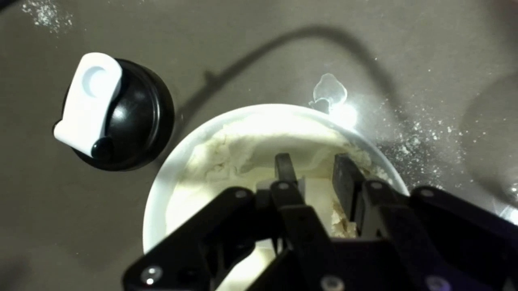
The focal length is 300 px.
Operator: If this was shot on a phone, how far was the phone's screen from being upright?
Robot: 79°
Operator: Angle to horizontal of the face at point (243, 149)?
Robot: 33°
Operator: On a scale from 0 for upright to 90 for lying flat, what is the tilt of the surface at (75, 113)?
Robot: 88°
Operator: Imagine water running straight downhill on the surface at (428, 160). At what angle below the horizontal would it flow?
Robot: 0°
